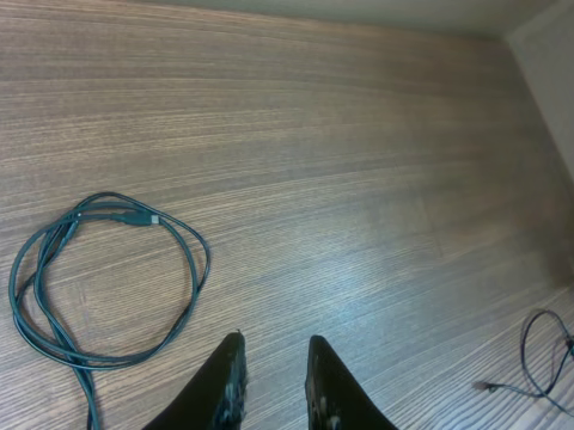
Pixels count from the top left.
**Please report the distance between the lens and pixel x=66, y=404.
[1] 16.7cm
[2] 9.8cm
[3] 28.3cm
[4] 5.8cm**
[3] 28.3cm

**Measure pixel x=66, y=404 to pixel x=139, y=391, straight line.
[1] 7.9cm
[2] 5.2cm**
[2] 5.2cm

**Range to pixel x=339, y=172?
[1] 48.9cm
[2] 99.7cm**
[1] 48.9cm

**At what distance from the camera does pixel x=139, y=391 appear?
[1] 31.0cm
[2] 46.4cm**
[1] 31.0cm

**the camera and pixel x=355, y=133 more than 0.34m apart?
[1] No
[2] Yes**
[2] Yes

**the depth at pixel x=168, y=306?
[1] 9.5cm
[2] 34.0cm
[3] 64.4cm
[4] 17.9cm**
[2] 34.0cm

